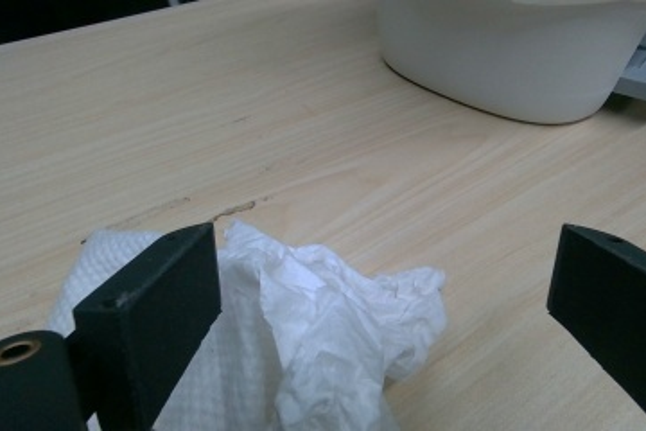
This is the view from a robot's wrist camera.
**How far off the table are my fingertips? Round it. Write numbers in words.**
six centimetres

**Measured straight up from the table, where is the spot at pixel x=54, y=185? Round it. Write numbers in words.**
zero centimetres

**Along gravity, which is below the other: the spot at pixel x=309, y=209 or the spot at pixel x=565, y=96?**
the spot at pixel x=309, y=209

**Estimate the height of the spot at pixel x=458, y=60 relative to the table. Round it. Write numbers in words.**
three centimetres

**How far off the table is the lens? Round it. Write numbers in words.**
fifteen centimetres

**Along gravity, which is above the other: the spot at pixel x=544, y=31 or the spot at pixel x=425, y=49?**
the spot at pixel x=544, y=31

